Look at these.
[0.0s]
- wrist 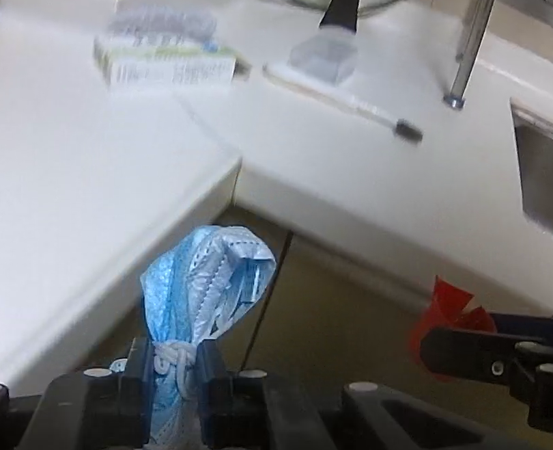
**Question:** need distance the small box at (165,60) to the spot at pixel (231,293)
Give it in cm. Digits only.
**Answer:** 33.7

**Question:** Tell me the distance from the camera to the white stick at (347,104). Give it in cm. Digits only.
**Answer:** 48.8

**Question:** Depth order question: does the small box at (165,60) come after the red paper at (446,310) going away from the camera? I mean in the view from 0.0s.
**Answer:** Yes

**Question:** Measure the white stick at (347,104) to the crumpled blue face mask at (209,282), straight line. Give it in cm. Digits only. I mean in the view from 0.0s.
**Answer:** 37.5

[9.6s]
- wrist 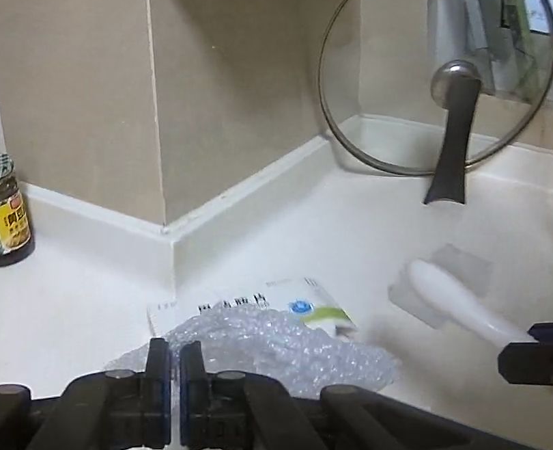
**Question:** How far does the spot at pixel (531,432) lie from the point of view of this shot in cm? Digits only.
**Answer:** 29.0

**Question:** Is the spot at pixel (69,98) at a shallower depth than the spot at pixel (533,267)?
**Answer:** Yes

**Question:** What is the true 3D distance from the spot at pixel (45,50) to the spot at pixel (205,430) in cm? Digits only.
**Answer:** 40.4

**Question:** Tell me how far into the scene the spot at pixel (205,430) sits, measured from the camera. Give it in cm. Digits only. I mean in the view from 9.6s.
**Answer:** 10.1

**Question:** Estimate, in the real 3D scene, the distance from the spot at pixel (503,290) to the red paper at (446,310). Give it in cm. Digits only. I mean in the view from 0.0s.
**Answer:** 16.1

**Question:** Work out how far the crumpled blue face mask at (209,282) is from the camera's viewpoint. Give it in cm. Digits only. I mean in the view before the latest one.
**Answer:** 15.0

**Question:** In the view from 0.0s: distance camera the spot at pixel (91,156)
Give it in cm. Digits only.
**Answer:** 33.4

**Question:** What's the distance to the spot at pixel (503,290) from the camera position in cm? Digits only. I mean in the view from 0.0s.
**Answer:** 33.8

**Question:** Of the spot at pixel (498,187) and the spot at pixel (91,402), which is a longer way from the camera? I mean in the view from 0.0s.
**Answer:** spot at pixel (498,187)

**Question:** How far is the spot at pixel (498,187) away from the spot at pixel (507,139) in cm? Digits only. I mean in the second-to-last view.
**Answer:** 14.4

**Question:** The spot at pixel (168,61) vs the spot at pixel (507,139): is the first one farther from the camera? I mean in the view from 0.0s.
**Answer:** No

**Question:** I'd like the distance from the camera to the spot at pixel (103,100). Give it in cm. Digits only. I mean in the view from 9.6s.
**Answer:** 38.6

